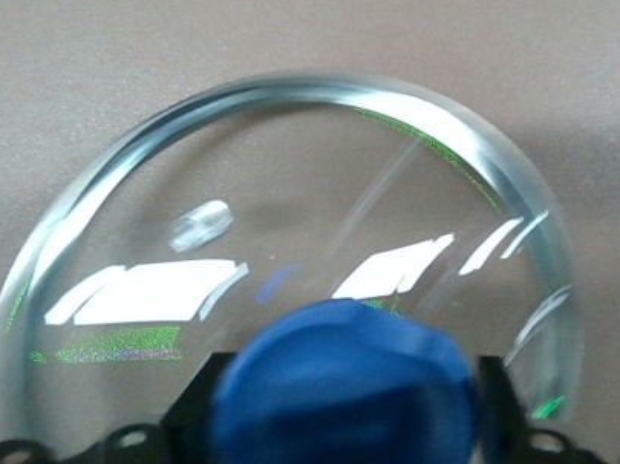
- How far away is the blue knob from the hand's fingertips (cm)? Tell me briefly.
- About 4.2 cm.
